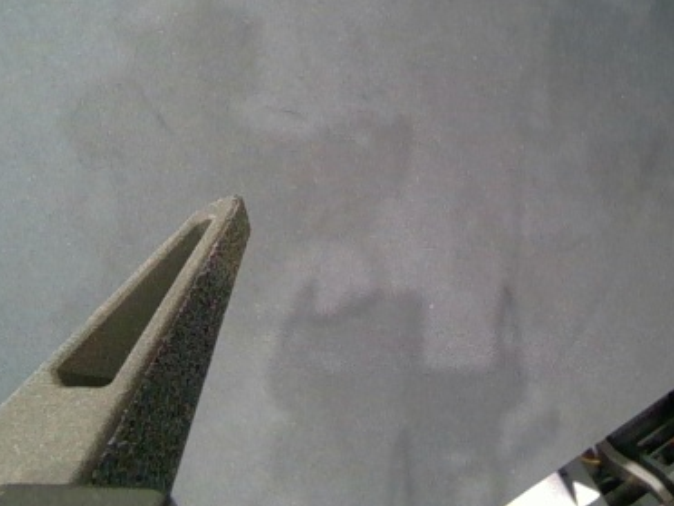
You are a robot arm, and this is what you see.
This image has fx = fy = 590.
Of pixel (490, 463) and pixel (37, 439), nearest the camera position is pixel (37, 439).
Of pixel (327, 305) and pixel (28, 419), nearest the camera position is pixel (28, 419).
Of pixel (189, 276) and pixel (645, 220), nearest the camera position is pixel (189, 276).
